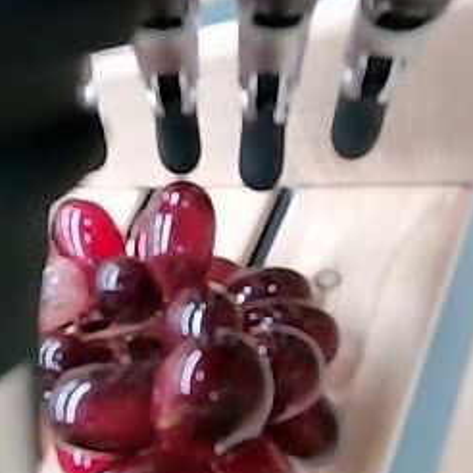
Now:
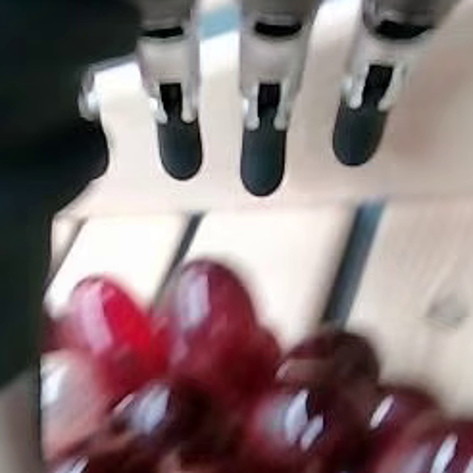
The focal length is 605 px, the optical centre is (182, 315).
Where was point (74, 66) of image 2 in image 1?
on the gripper
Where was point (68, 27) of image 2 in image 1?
on the gripper
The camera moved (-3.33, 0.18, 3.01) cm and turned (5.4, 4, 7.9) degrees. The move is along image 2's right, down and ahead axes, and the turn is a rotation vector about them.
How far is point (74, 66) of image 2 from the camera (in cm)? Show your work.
Same point in image 1: it moves with the camera, so can't triangulate
Depth ≈ 5.5 cm
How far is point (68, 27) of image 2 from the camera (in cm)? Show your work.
Same point in image 1: it moves with the camera, so can't triangulate
Depth ≈ 5.2 cm
